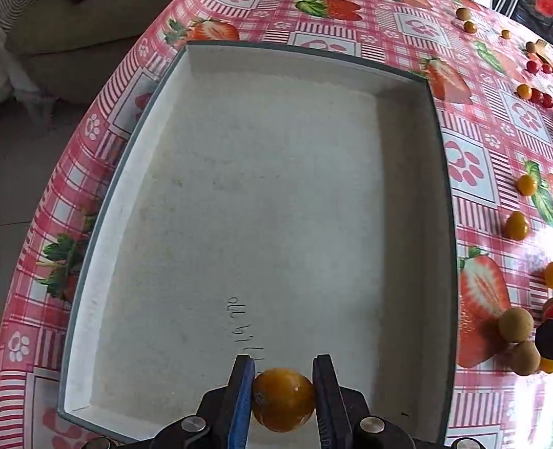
### distance camera pixel (x=208, y=398)
Tell me briefly.
8.9 cm from the camera.

### From the viewpoint of this shot, is pixel (x=108, y=304) under 8 cm away? Answer yes or no.
no

### closest to cam between pixel (x=179, y=409) and pixel (x=236, y=177)? Tell me briefly.
Pixel (x=179, y=409).

### distance from pixel (x=482, y=172) to pixel (x=236, y=177)? Answer in a sentence.
They're about 20.7 cm apart.

### How far is pixel (x=522, y=292) from where the picture was taken? Tell me briefly.
18.8 cm, roughly.

### please estimate depth for pixel (x=477, y=152)
Answer in a sentence.
The depth is 24.3 cm.

### Give me the depth of pixel (x=482, y=172). Tell me briefly.
Roughly 23.4 cm from the viewpoint.

